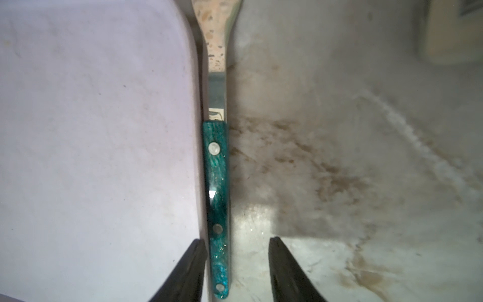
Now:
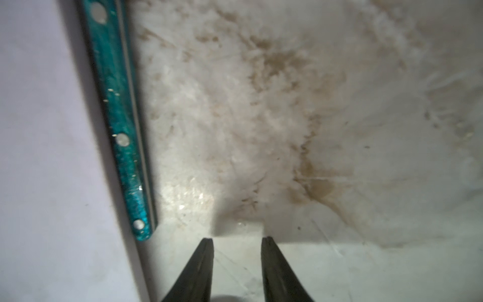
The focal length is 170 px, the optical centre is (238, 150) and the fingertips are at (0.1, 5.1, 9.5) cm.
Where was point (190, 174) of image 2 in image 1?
[254, 250]
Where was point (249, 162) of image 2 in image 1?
[307, 249]
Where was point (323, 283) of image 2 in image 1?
out of view
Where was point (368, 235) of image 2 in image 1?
out of view
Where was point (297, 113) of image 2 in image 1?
[355, 220]
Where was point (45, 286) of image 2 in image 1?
out of view
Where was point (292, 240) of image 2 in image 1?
out of view
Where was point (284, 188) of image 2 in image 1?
[336, 273]
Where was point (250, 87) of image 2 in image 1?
[316, 197]
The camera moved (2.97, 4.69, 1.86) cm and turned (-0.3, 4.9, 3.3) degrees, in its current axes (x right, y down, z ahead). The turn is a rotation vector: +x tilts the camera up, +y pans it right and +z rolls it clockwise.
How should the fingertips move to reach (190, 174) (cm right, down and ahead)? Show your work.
Same point in image 1: (254, 250)
Lens distortion: small, but non-square pixels can throw off triangulation
Depth by eye ≈ 9.2 cm
Right of the camera = (x - centre x) · depth / focal length = (190 - 238) · 9.2 / 170 = -2.6 cm
Down from the camera = (y - centre y) · depth / focal length = (174 - 150) · 9.2 / 170 = 1.3 cm
From the fingertips = (right, down, depth) - fingertips = (-2.6, 1.3, 9.2) - (0.1, 5.1, 9.5) = (-2.7, -3.8, -0.3) cm
Would closing now pinch that exact spot? no
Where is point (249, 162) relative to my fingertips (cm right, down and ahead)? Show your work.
Same point in image 1: (307, 249)
Lens distortion: small, but non-square pixels can throw off triangulation
Depth by eye ≈ 8.7 cm
Right of the camera = (x - centre x) · depth / focal length = (249 - 238) · 8.7 / 170 = 0.6 cm
Down from the camera = (y - centre y) · depth / focal length = (162 - 150) · 8.7 / 170 = 0.6 cm
From the fingertips = (right, down, depth) - fingertips = (0.6, 0.6, 8.7) - (0.1, 5.1, 9.5) = (0.5, -4.5, -0.8) cm
Would closing now pinch that exact spot? no
